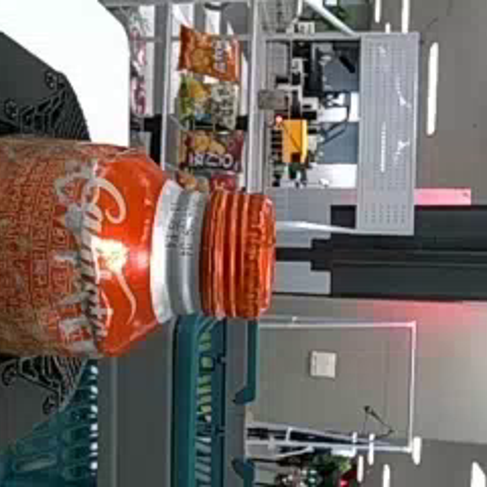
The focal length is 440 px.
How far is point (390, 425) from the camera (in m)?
2.233
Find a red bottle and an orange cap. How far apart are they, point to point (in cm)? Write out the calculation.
Red bottle: pixel (55, 248), depth ≈ 11.8 cm
Orange cap: pixel (238, 242), depth ≈ 13.4 cm
Difference across the image ≈ 4.9 cm
Depth difference = 13.4 − 11.8 = 1.6 cm
Distance = √(difference across the image² + depth difference²) = √(4.9² + 1.6²) = 5.2 cm
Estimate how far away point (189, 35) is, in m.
1.477
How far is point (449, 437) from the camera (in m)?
2.198
